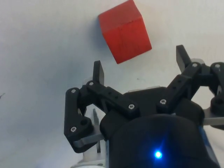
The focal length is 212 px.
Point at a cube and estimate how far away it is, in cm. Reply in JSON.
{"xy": [125, 31], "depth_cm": 24.3}
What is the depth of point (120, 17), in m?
0.252
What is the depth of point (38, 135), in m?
0.429
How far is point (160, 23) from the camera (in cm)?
30.0
